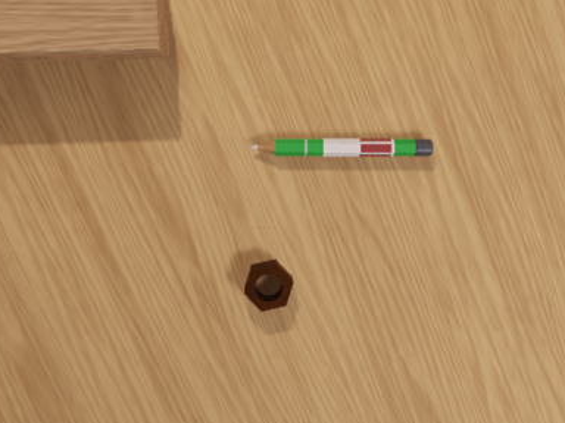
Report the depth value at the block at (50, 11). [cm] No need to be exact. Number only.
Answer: 31
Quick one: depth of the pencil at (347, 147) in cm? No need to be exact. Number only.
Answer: 36
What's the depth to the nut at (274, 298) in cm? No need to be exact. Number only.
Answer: 37
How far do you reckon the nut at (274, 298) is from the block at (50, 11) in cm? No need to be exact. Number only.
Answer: 19
